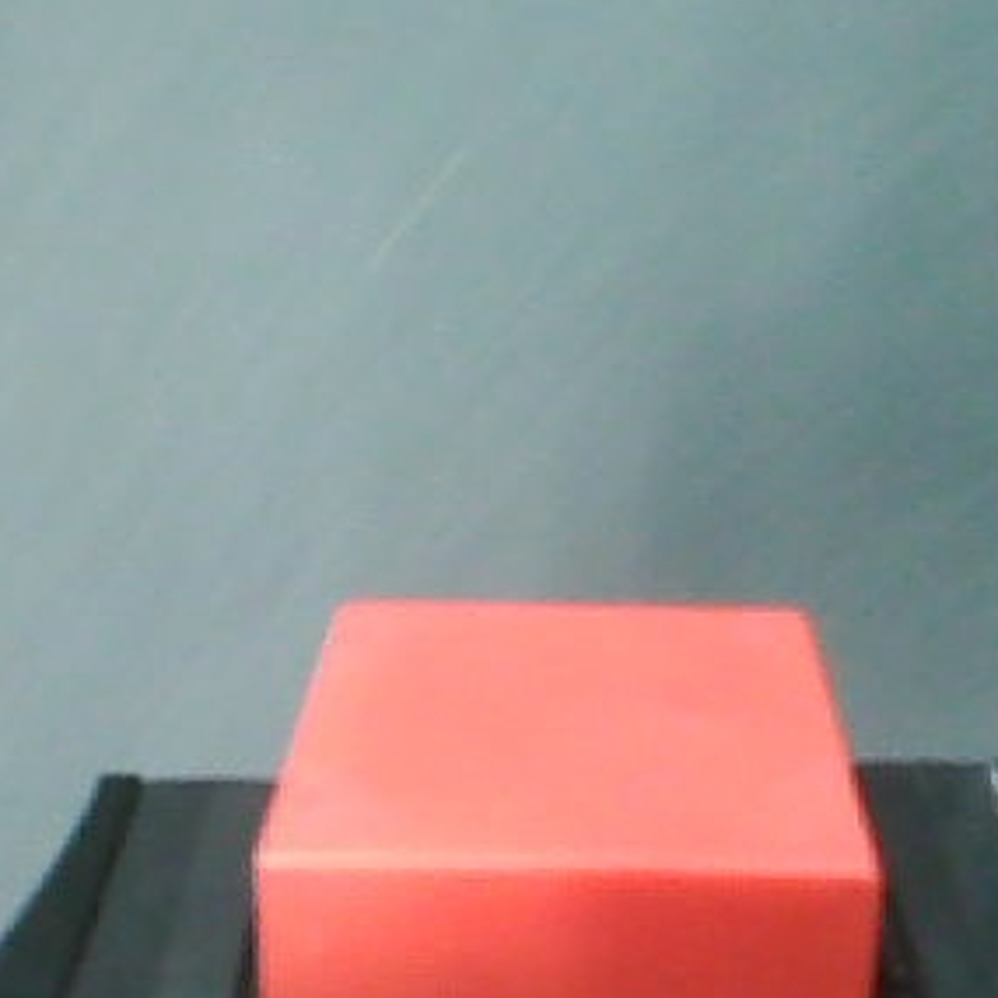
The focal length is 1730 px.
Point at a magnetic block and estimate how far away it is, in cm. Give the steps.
Position in the image: (572, 877)
Endpoints: (260, 959), (873, 959)
Apparent span = 873 - 260 = 613 px
Actual span ≈ 3.3 cm
Distance = focal length × actual span / apparent span = 1730 × 3.3 / 613 = 9.3 cm
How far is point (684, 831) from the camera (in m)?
0.10
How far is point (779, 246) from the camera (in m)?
0.24
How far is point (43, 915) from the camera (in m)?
0.10
